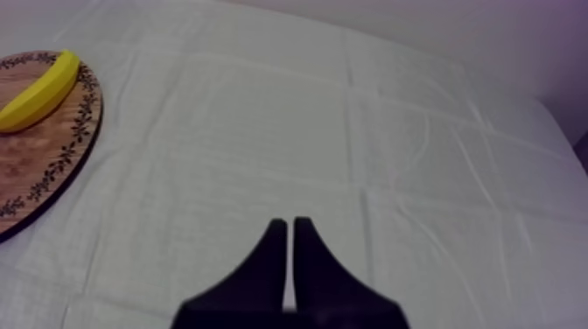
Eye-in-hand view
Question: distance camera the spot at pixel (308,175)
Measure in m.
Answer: 0.351m, roughly.

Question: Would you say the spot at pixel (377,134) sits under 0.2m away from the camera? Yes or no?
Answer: No

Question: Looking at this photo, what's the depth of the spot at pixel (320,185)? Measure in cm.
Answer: Looks like 34.6cm.

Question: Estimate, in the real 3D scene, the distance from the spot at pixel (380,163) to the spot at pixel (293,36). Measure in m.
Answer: The distance is about 0.278m.

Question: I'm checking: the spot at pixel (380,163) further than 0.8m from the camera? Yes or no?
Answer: No

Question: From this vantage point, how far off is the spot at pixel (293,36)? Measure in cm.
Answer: Estimated at 53.5cm.

